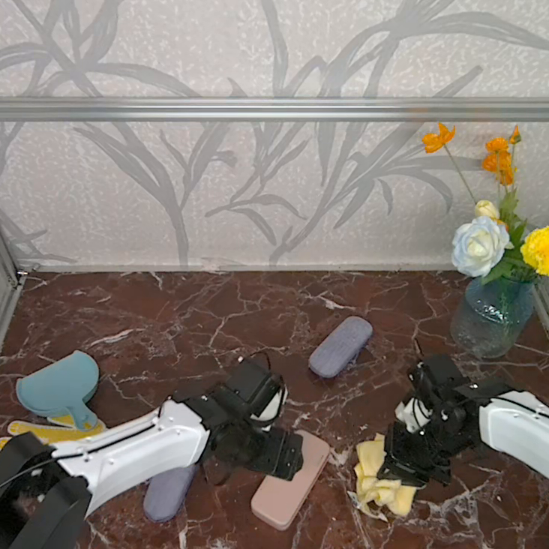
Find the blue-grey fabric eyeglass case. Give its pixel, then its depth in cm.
(166, 492), 87.7 cm
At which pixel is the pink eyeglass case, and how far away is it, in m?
(278, 500), 0.878 m
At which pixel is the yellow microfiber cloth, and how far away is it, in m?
(373, 491), 0.816 m
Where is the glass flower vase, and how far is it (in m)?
(490, 314), 1.008 m
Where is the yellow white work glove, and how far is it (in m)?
(60, 427), 0.979 m
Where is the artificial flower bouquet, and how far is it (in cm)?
(520, 257), 86.1 cm
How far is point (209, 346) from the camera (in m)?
1.103
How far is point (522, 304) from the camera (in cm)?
100.3
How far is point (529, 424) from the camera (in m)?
0.580
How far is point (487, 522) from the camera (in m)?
0.882
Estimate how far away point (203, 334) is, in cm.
112.5
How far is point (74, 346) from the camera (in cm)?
110.4
